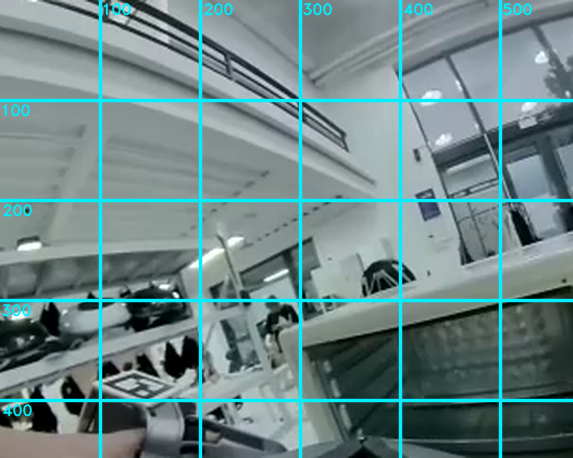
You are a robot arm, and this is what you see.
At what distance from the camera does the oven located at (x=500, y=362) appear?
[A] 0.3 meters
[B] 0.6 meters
A
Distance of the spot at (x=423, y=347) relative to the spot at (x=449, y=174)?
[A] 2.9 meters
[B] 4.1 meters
B
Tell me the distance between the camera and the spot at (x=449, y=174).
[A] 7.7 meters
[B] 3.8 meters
B
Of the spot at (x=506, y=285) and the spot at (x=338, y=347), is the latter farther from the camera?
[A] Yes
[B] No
A
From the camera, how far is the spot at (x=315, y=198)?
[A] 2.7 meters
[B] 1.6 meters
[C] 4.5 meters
C
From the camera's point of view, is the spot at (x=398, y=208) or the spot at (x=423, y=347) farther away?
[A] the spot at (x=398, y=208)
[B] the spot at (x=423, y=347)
A
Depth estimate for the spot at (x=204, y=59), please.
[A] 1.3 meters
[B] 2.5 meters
B
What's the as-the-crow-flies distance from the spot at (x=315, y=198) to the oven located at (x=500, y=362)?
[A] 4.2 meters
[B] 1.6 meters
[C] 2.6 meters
A
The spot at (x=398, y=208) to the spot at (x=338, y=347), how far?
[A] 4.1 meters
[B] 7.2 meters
A
